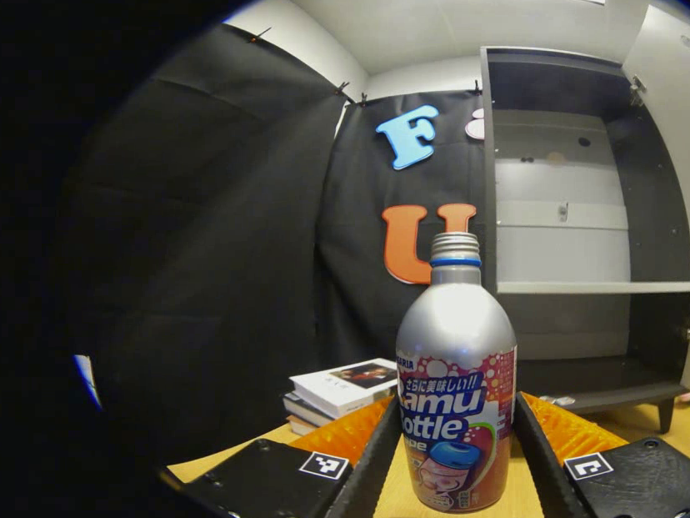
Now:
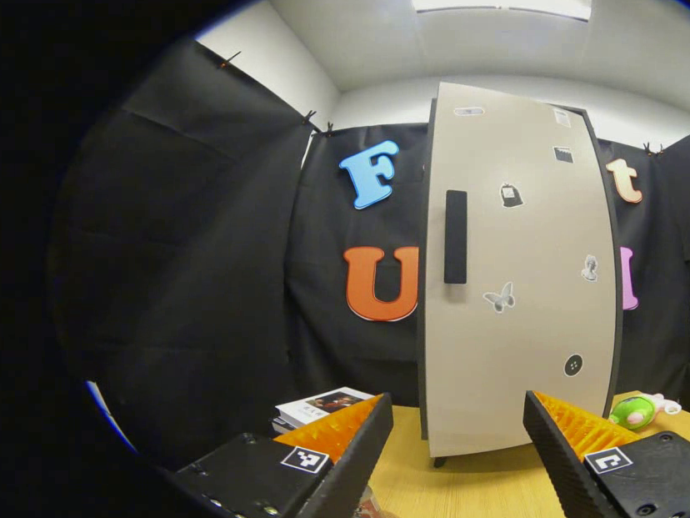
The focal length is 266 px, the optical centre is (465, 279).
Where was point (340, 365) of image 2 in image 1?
[372, 335]
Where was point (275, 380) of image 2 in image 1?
[296, 355]
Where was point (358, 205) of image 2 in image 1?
[398, 165]
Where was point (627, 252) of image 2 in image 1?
hidden
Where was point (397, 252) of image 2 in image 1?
[441, 209]
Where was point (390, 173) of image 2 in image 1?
[430, 135]
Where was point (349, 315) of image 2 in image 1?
[386, 278]
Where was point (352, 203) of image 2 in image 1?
[391, 164]
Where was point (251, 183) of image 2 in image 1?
[282, 143]
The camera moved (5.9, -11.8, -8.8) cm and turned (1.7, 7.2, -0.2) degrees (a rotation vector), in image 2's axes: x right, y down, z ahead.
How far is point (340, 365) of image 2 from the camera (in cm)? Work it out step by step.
In image 1: (372, 335)
Lens distortion: too large to triangulate
Depth by eye ≈ 80.9 cm
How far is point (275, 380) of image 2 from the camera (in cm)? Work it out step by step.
In image 1: (296, 355)
Lens distortion: too large to triangulate
Depth by eye ≈ 68.2 cm
